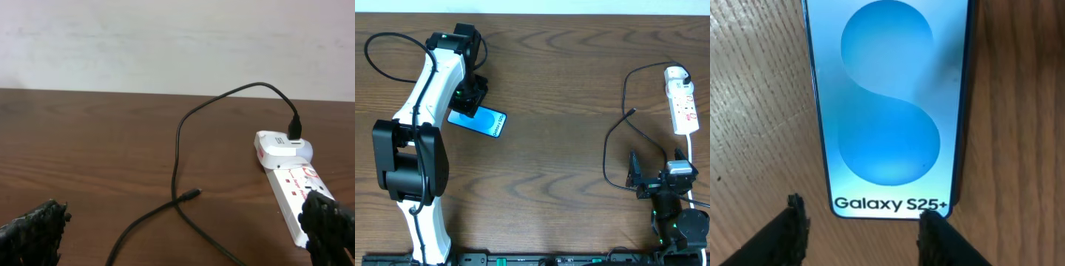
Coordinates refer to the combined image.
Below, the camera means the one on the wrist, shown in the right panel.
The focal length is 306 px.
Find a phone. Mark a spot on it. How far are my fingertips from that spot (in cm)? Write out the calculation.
Where the fingertips would meet: pixel (859, 226), depth ~ 9.5 cm
Phone: pixel (888, 90), depth ~ 15.4 cm
Ahead = object depth - fingertip depth = 15.4 - 9.5 = 5.9 cm
Right of the fingertips ~ 1.4 cm
Down from the fingertips ~ -4.8 cm
Total distance = sqrt(ahead**2 + right**2 + down**2) = sqrt(5.9**2 + 1.4**2 + (-4.8)**2) = 7.7 cm
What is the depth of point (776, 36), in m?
0.153
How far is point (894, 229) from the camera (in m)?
0.207
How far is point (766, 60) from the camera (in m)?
0.160
